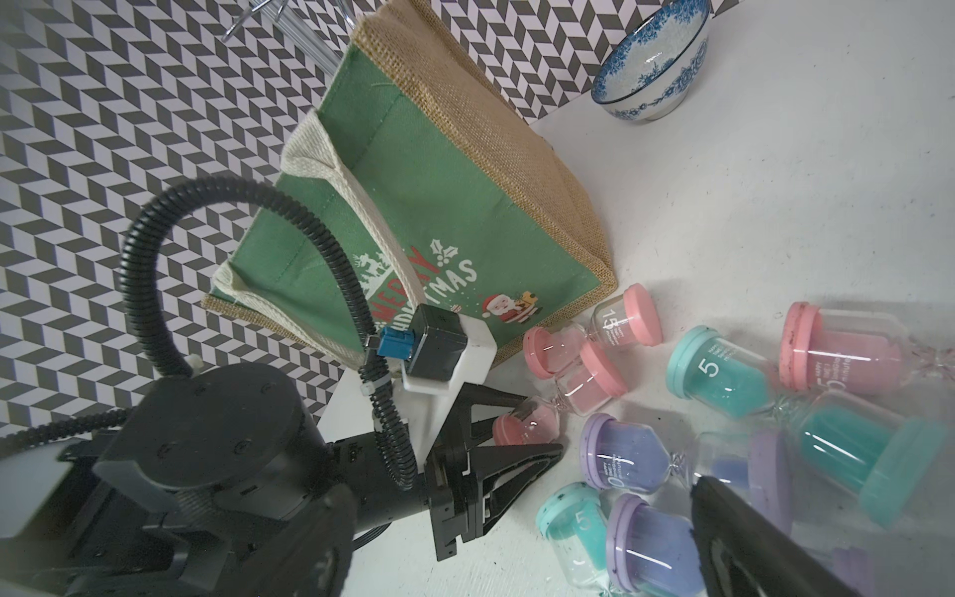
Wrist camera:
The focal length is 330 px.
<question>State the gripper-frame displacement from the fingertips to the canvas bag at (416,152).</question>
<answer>2.2 in to the left, 3.1 in up and 6.4 in forward</answer>
